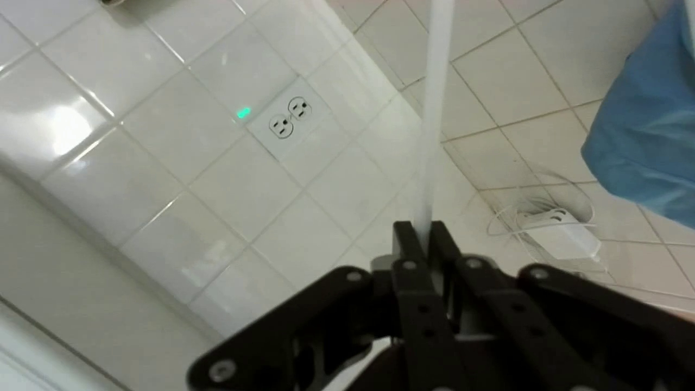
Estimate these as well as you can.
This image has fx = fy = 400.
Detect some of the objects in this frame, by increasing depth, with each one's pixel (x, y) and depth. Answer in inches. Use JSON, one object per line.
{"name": "blue cloth", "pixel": [639, 145], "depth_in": 12.5}
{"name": "white corded device", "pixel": [558, 232], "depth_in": 22.3}
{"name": "white electrical outlet", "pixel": [298, 110], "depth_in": 22.6}

